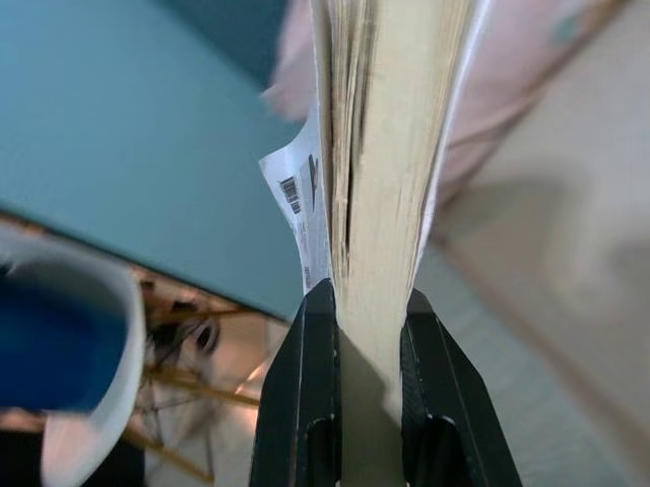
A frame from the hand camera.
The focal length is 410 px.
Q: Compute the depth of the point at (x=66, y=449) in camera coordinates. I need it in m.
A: roughly 0.872 meters
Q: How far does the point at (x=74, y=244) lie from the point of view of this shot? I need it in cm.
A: roughly 82.4 centimeters
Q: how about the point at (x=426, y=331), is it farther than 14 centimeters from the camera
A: no
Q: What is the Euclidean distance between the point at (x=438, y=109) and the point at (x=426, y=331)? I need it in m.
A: roughly 0.042 meters
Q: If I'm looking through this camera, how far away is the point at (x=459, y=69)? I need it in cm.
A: roughly 8.0 centimeters
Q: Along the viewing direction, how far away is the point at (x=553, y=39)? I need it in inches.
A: roughly 16.2 inches
